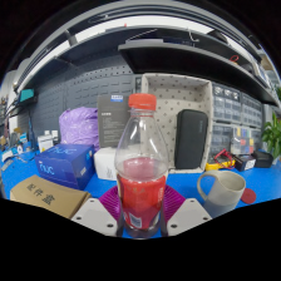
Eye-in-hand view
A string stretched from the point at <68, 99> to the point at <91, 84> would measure 21.6 centimetres.
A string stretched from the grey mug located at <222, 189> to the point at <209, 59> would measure 38.7 centimetres.
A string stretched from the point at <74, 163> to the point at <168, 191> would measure 24.4 centimetres.
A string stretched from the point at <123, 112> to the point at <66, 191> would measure 31.6 centimetres.
